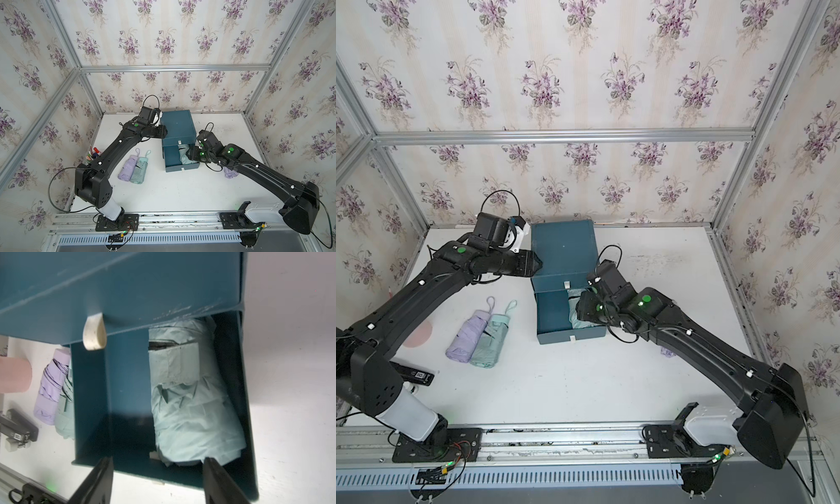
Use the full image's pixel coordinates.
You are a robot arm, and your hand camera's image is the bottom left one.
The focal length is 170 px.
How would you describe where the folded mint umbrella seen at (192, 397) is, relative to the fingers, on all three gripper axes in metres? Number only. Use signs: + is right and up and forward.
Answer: +0.031, +0.004, +0.056
